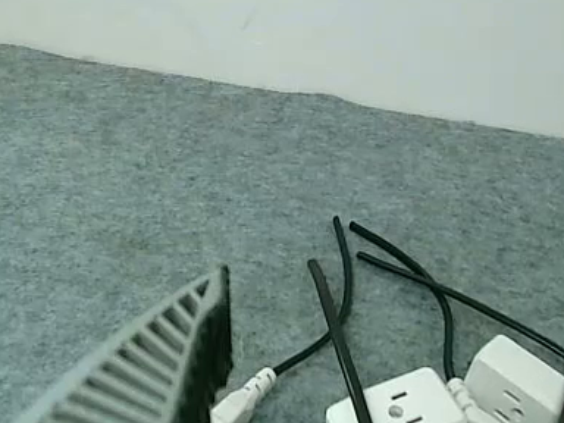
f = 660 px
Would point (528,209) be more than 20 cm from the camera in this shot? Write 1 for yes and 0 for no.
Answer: 1
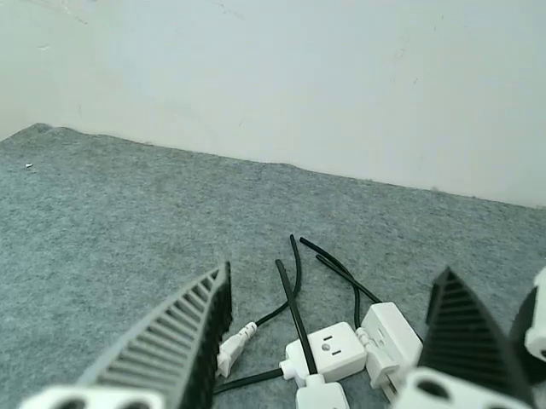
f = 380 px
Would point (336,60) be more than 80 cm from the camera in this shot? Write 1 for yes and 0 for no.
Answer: 0
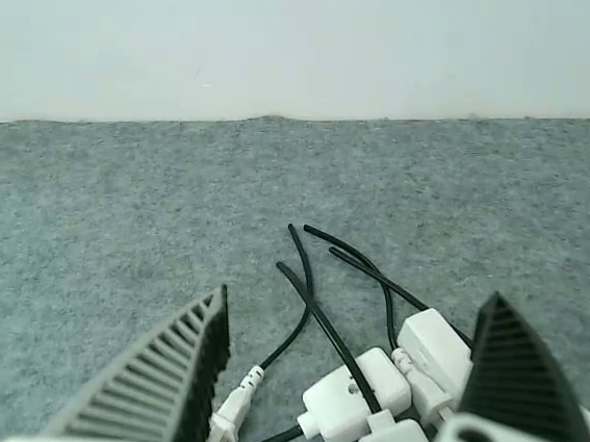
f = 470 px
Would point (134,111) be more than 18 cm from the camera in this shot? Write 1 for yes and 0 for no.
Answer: 1
